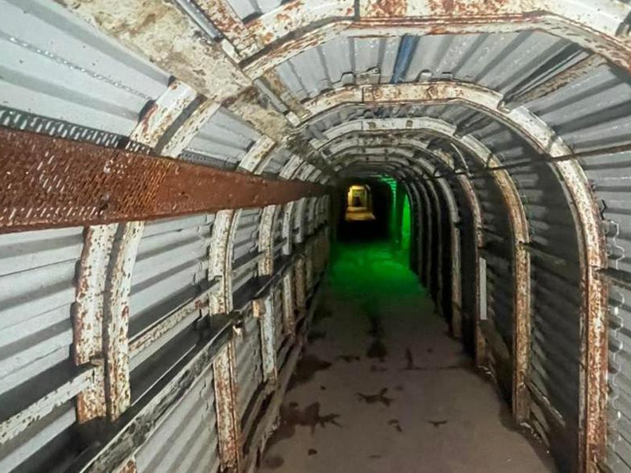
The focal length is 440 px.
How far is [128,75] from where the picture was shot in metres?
1.98

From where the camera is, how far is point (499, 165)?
4.90 m

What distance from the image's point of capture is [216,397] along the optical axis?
13.7ft

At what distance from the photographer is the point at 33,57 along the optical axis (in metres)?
1.59

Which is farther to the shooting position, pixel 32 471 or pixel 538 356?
pixel 538 356

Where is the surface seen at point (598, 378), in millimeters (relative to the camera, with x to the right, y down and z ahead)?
(2458, 1234, 3687)

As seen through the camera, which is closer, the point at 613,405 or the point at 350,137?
the point at 613,405

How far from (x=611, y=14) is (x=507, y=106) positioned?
5.19ft

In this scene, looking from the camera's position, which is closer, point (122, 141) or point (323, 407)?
point (122, 141)

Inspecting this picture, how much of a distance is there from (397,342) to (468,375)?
184cm

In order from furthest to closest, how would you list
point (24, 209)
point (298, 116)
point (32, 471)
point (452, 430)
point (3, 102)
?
point (452, 430) → point (298, 116) → point (32, 471) → point (3, 102) → point (24, 209)

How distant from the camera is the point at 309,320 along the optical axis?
957cm

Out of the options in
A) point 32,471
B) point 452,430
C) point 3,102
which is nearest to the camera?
point 3,102

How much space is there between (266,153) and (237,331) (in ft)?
5.52

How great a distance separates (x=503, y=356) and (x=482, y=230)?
191 centimetres

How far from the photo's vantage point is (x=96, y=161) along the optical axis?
4.92ft

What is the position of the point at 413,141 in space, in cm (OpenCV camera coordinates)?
(146, -142, 654)

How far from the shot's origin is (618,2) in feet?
5.88

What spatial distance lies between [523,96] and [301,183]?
333 cm

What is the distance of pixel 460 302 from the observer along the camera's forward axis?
8.43 metres

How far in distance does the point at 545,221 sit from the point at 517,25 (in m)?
3.28

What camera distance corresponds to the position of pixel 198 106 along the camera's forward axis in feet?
7.58

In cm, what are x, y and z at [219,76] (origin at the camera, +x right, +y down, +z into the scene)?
(-42, -71, 199)
